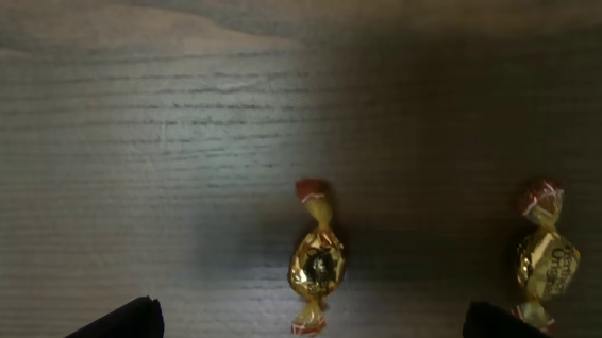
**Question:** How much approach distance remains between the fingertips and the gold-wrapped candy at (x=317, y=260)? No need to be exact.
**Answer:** 26 mm.

